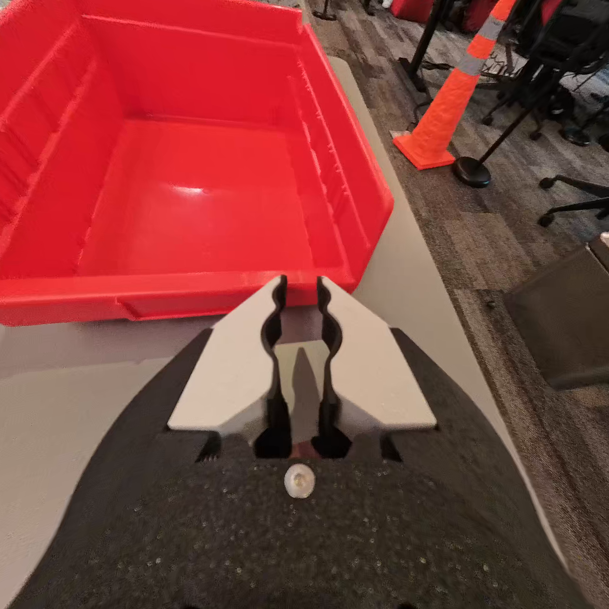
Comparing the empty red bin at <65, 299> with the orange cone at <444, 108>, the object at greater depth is the orange cone.
